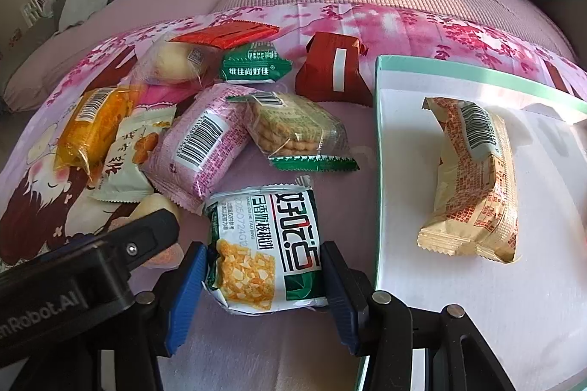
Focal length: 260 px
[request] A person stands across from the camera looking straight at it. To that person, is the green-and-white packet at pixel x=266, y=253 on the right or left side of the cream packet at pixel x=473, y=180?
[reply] right
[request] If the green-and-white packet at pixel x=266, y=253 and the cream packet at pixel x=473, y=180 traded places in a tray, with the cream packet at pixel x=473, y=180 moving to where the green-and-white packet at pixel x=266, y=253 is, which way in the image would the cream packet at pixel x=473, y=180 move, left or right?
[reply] left
